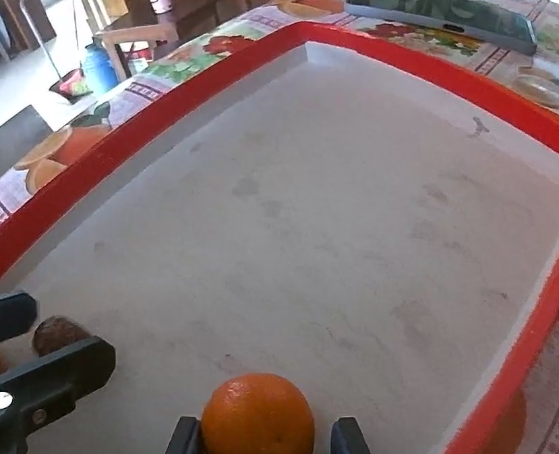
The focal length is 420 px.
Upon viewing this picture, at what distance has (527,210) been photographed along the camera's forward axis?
0.555 feet

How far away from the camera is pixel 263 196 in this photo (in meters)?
0.189

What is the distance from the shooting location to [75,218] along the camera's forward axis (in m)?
0.194

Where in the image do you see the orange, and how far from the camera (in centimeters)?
(258, 430), 9.8 centimeters

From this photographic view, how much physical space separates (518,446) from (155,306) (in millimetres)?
146

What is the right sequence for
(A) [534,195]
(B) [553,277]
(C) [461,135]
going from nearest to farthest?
(B) [553,277], (A) [534,195], (C) [461,135]

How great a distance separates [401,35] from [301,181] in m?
0.187

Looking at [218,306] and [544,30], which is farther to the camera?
[544,30]

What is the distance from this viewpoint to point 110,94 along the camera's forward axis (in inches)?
10.60

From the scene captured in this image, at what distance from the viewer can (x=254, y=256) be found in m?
0.168

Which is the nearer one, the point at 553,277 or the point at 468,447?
the point at 468,447

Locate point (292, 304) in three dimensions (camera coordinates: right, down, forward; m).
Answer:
(0.005, 0.029, 0.152)

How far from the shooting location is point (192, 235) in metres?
0.179

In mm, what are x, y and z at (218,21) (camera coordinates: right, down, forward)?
(-197, -729, 1317)

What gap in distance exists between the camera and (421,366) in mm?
130

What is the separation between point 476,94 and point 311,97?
93 mm

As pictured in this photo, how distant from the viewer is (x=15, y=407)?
0.266ft

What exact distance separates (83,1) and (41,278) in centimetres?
209.0
